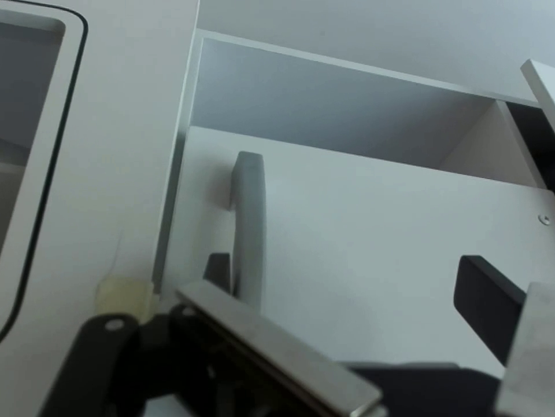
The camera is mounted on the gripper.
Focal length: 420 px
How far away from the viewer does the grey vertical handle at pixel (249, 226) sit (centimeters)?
17.5 cm
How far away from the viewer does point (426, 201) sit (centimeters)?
24.9 cm
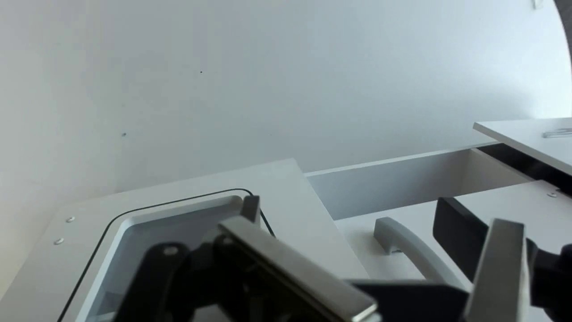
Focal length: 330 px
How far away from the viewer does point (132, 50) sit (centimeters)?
36.0 cm
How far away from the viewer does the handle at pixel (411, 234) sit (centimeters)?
24.4 cm
